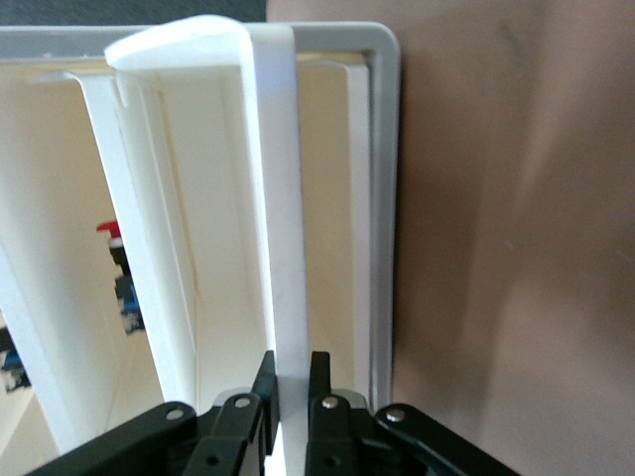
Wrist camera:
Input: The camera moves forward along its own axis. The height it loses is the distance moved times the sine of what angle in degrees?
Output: 14
